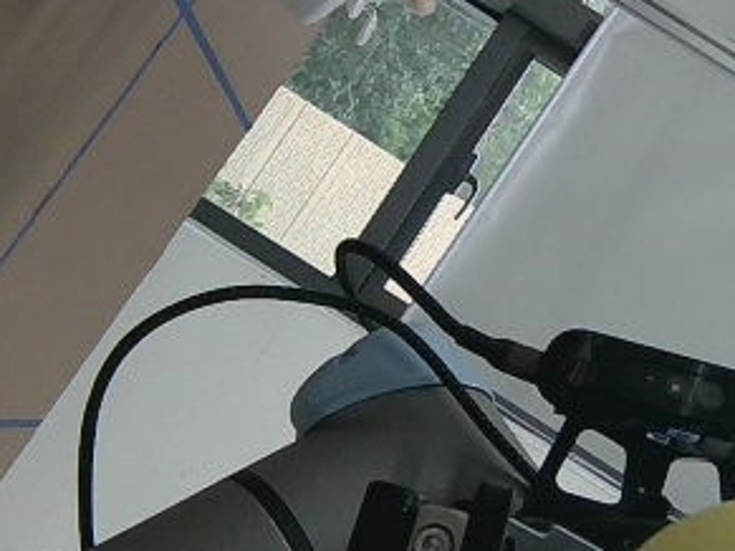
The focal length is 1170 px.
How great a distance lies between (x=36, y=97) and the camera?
839 mm

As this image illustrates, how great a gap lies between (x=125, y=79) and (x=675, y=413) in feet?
2.256

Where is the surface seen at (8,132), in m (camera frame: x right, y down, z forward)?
(-0.242, -0.098, 0.837)

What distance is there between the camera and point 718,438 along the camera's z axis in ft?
1.227

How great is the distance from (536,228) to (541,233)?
17 millimetres

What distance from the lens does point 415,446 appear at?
0.476 m

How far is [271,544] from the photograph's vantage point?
1.446 feet

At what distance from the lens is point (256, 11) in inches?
44.99

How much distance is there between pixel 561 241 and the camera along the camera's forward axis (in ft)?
8.837

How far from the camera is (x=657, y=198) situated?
2.687 m

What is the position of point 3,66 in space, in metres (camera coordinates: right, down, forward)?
(-0.227, -0.132, 0.772)

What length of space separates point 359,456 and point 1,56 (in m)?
0.421

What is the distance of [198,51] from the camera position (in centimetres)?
106.9

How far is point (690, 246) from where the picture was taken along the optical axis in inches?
105.31

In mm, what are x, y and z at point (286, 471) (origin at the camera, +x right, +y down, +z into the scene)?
(-30, 75, 466)
